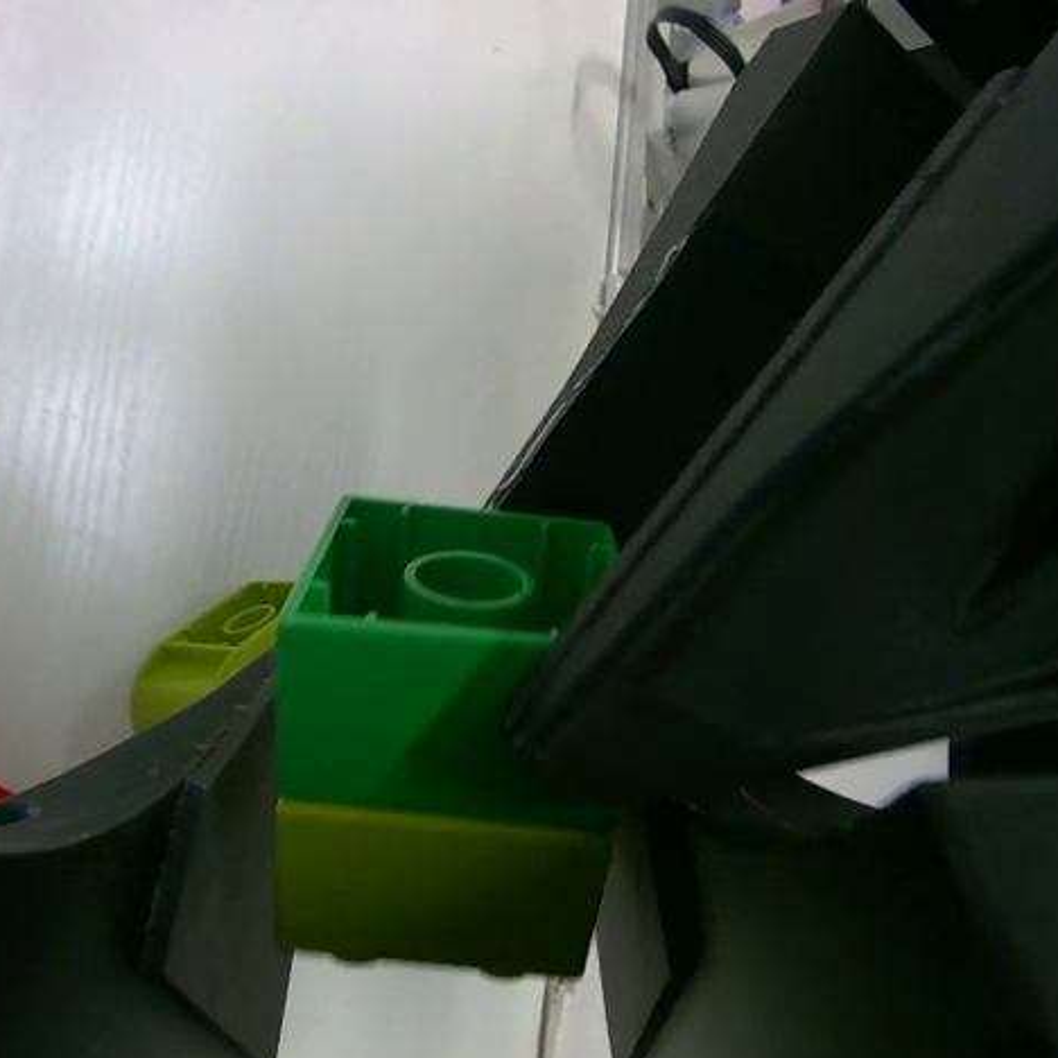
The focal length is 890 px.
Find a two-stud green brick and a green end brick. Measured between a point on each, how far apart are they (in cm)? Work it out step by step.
Two-stud green brick: pixel (428, 846), depth: about 8.4 cm
Green end brick: pixel (233, 634), depth: about 21.3 cm
Difference in the image plane: about 5.6 cm
Depth difference = 21.3 - 8.4 = 12.9 cm
Distance = sqrt(difference in the image plane^2 + depth difference^2) = sqrt(5.6^2 + 12.9^2) = 14.1 cm
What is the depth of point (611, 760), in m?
0.072
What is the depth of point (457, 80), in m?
0.307
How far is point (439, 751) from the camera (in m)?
0.080
